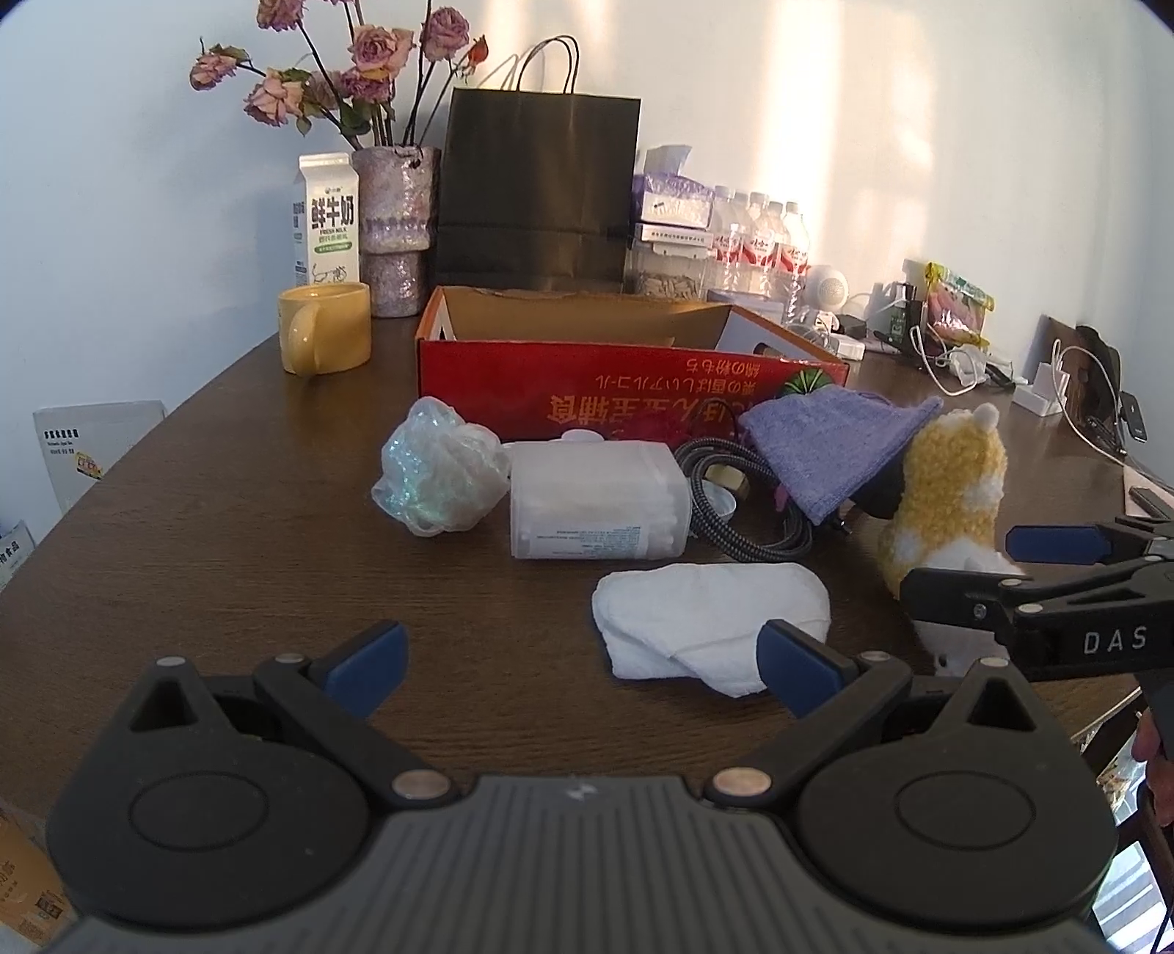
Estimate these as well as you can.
The red cardboard box at column 532, row 365 is fixed in place; which horizontal direction should the yellow mug be shifted to reach it?
A: left B: right
Answer: B
In comparison with the milk carton at column 328, row 183, is the red cardboard box at column 532, row 365 positioned left or right in the photo?
A: left B: right
Answer: B
Measured from the camera's view, what's the offset of the red cardboard box at column 532, row 365 from the plastic bag at column 446, row 468 in left/right, up/down and forward/back?
A: left 1 inch, then down 3 inches, then forward 4 inches B: right 1 inch, then up 3 inches, then forward 4 inches C: left 1 inch, then up 3 inches, then forward 4 inches D: right 1 inch, then down 3 inches, then forward 4 inches
Answer: B
